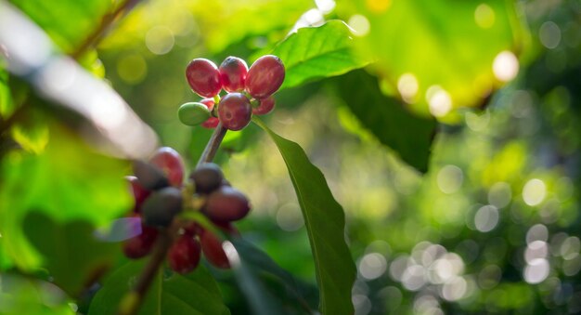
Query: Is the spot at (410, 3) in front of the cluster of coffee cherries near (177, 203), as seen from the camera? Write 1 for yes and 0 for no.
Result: 1
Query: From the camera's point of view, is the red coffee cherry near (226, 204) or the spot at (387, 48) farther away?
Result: The more distant is the red coffee cherry near (226, 204).
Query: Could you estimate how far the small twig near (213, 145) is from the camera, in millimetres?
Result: Looks like 320 mm.
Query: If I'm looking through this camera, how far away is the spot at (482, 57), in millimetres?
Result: Close to 233 mm.
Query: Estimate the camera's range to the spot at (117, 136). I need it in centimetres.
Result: It's 22.5 cm away.
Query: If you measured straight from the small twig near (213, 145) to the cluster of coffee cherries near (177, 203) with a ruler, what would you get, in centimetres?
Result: The distance is about 4.1 cm.
